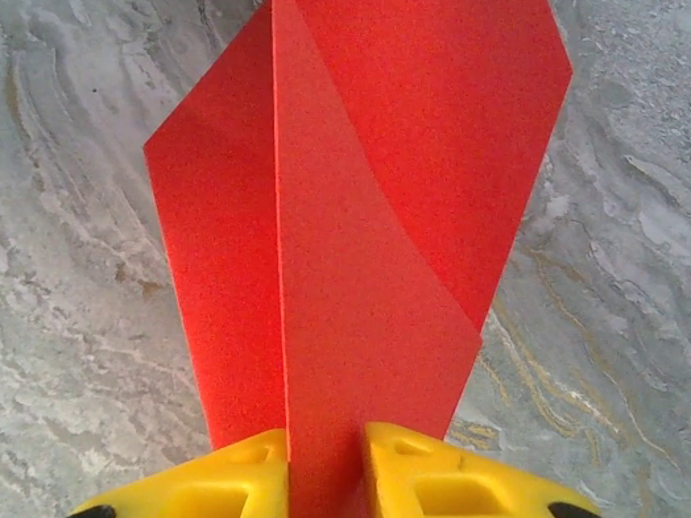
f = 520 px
Checking: how far is the surface at (670, 98) from my camera right now? A rough figure will do.
Answer:
Maybe 176 mm.
the depth at the surface at (620, 21)? A rough figure will do.
Answer:
186 mm, roughly.
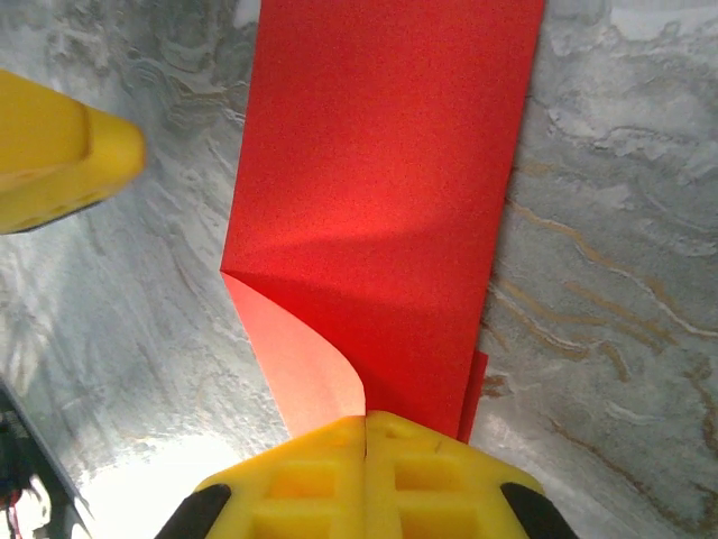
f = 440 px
Checking: how far is the surface at (578, 231) from my camera right now? A rough figure will do.
Answer:
Maybe 95 mm.
the depth at the surface at (528, 47)? A rough figure will do.
Answer:
99 mm, roughly.
